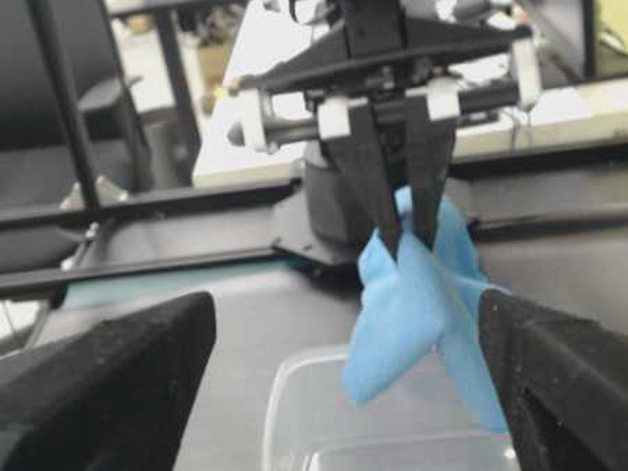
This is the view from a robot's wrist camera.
1. What's the camera's distance to the point at 383,181?
39.2cm.
2. Tell me the distance from the viewpoint to the point at 581,59.
Looks like 104.7cm.
3. Of the point at 92,393 and the point at 309,70, is the latter farther from the camera? Yes or no?
Yes
4. Is distance camera to the point at 48,389 smaller than 5cm? Yes or no?
No
